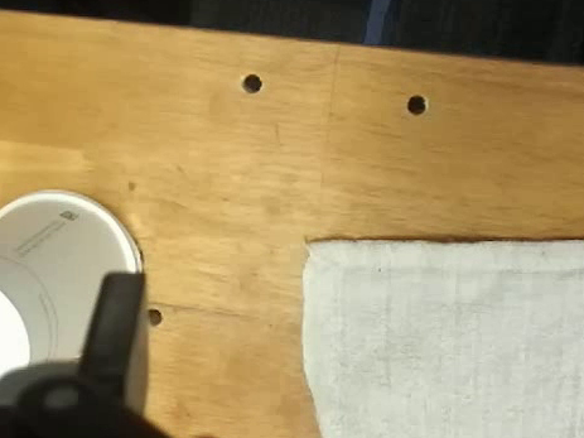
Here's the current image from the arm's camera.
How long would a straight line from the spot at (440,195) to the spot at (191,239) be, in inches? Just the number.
5.1
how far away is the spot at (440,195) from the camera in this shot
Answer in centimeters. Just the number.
46.3
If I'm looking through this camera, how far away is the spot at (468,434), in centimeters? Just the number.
48.4
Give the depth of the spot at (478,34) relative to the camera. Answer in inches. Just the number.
50.0
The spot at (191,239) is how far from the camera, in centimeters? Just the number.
48.5
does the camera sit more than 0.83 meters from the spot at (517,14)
yes
